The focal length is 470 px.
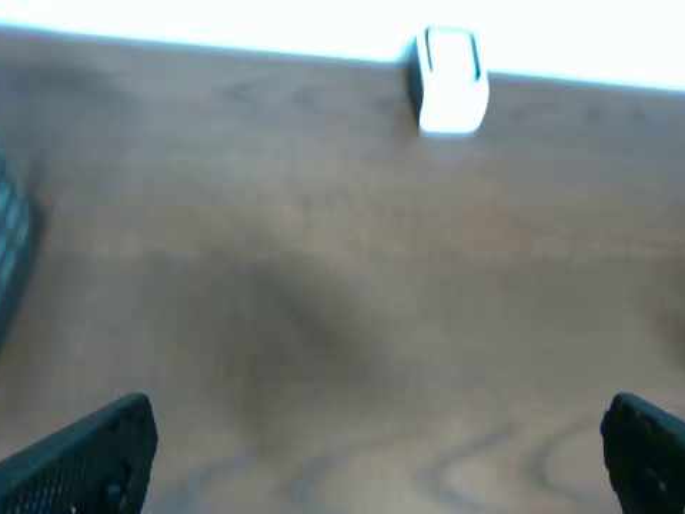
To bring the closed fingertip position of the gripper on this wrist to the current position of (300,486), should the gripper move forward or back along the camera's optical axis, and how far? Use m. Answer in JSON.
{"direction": "forward", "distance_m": 0.272}

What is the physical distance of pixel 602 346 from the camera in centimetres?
47.3

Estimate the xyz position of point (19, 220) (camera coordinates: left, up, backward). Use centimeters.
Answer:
(26.5, 3.0, -39.7)

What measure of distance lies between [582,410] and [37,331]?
1.626 ft

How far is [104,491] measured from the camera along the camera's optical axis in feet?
0.289

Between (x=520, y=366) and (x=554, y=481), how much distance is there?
0.346 feet

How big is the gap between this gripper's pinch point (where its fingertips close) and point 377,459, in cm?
32.1

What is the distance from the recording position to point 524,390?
1.426 feet

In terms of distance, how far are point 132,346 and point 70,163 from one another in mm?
222

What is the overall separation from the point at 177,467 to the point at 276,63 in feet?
1.665

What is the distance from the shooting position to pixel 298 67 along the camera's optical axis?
639 millimetres

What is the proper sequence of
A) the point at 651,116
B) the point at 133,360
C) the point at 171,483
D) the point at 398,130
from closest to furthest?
the point at 171,483, the point at 133,360, the point at 398,130, the point at 651,116

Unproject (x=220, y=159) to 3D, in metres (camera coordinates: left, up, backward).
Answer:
(0.137, 0.110, -0.533)

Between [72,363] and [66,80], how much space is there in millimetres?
355

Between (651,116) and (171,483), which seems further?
(651,116)

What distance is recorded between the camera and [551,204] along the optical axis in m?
0.574

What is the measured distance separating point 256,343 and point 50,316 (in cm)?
17.4

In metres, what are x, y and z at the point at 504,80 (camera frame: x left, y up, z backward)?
(-0.251, 0.273, -0.699)

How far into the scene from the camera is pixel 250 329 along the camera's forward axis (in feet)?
1.412

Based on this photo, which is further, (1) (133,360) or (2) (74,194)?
(2) (74,194)

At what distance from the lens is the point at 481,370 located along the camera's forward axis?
44.0 centimetres

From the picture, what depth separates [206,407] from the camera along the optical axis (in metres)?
0.389

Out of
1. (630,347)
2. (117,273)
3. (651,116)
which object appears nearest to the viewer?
(117,273)

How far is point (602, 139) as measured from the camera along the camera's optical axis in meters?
0.662

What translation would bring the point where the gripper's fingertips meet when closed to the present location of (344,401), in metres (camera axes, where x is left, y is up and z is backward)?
(0.003, -0.093, -0.312)

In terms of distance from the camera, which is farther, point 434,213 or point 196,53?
point 196,53

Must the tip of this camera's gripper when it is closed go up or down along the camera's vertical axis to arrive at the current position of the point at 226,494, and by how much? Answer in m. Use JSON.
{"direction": "down", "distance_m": 0.147}
